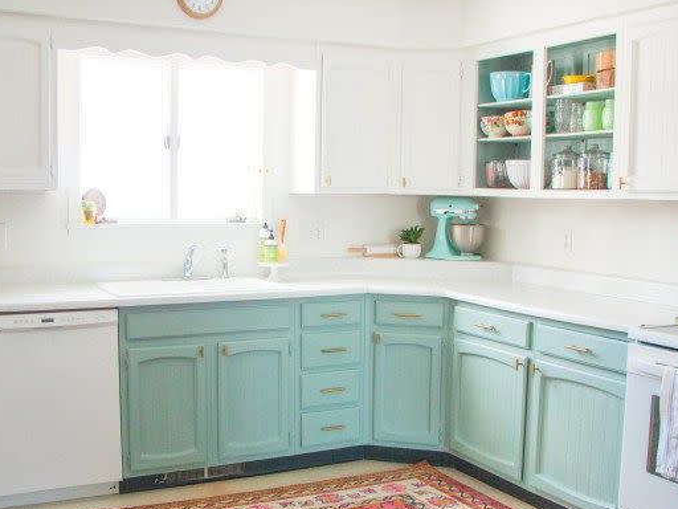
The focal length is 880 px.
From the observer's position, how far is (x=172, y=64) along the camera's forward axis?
455 cm

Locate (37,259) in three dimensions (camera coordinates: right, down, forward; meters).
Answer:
(-1.45, 0.02, 4.28)

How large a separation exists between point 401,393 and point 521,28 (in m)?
1.87

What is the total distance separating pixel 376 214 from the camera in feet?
16.6

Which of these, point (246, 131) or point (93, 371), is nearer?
point (93, 371)

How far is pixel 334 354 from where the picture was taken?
170 inches

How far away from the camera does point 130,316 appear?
3.86m

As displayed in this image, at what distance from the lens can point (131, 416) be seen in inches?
153

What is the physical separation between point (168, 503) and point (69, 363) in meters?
0.74

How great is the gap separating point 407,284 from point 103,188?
161 centimetres

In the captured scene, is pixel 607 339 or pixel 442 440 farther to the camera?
pixel 442 440

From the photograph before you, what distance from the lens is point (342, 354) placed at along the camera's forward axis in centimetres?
435

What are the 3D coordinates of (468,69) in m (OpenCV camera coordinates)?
(0.68, -0.97, 4.67)

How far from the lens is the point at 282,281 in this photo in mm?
4617

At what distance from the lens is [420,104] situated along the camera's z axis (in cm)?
468

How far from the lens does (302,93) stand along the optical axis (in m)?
4.76

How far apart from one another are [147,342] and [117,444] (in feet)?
1.53

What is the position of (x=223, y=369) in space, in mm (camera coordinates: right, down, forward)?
(-533, 527, 4060)

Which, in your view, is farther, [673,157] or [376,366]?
[376,366]

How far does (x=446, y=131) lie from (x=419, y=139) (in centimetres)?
15

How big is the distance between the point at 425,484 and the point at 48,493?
1689mm
